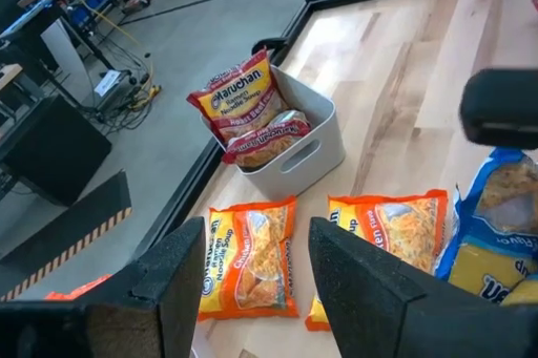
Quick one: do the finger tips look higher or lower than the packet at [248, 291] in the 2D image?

Higher.

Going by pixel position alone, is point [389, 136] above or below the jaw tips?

Above.

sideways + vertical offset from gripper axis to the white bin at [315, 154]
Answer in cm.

Right 9.6 cm; down 6.5 cm.

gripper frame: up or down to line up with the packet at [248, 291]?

Down.

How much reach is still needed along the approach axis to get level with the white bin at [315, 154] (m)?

0.297 m.

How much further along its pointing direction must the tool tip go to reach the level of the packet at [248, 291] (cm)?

19.9 cm.

